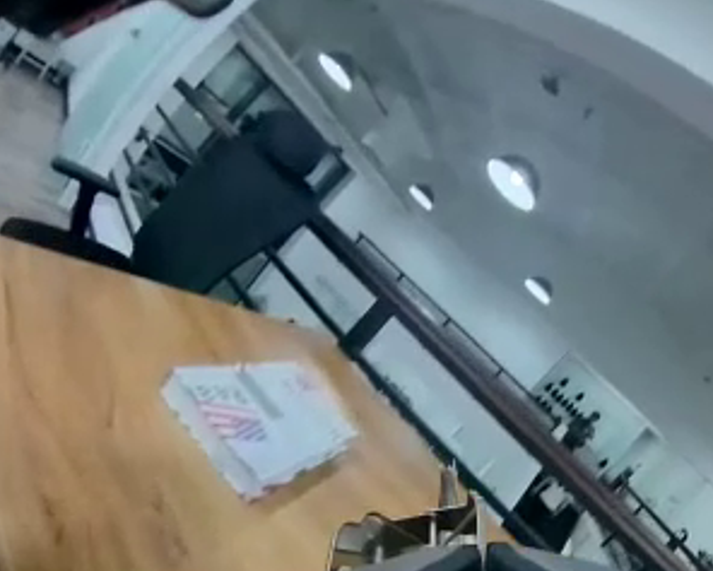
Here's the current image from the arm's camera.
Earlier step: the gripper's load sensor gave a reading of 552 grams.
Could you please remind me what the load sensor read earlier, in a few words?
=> It read 552 grams.
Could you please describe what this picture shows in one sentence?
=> A tilted view shows a wooden tabletop with a flat white package with red markings on it, a dark office chair behind it, and a room with a dark railing and hanging lamps.
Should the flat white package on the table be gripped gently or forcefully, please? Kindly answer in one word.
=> Gently
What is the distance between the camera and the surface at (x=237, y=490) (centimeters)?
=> about 36.0 centimetres
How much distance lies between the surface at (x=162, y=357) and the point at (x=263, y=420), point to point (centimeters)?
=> about 15.5 centimetres
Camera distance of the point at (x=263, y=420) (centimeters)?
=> about 44.1 centimetres
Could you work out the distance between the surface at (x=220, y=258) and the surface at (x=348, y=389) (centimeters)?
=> about 59.5 centimetres
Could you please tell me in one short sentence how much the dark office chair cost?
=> I'm afraid the photo can't tell me the chair's price.
